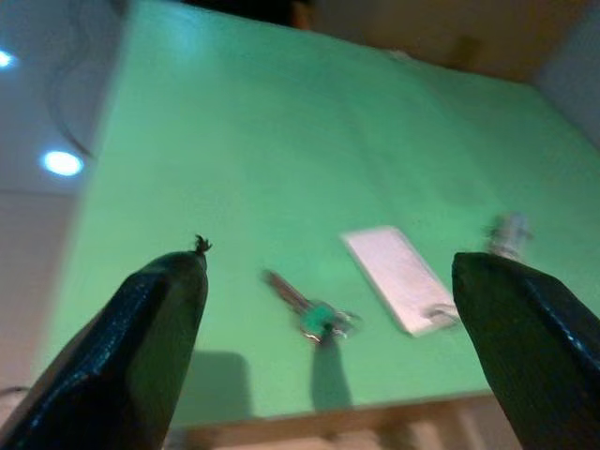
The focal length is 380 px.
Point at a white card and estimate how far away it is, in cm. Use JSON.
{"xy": [409, 286], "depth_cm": 24.8}
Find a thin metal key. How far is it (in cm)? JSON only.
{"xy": [322, 321], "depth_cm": 21.0}
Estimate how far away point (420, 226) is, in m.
0.298
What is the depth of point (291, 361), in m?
0.194
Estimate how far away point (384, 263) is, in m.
0.256
